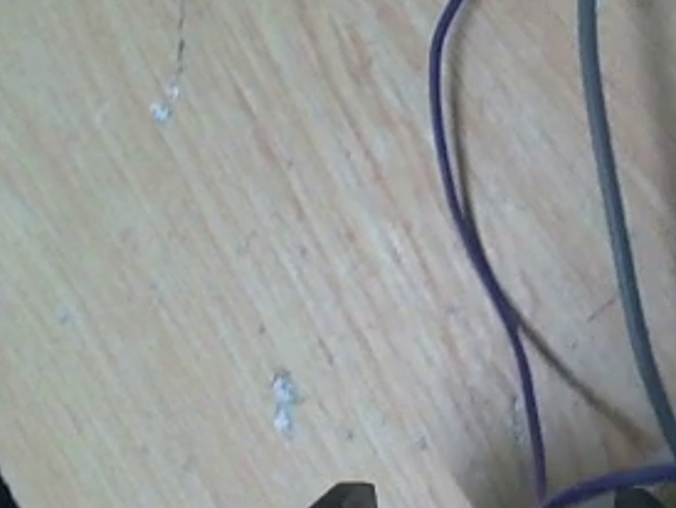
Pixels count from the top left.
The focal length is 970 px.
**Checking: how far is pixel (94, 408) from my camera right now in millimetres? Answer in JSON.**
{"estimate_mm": 216}

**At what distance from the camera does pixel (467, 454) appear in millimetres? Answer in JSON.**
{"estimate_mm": 162}

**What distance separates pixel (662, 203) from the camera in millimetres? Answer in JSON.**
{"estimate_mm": 143}

